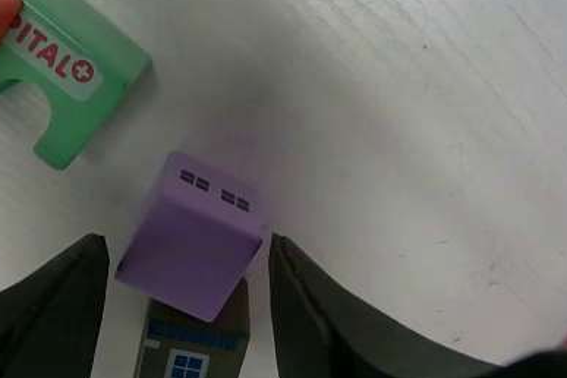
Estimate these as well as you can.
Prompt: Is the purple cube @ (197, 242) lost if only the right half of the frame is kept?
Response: yes

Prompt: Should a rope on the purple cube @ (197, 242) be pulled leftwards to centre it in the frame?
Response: no

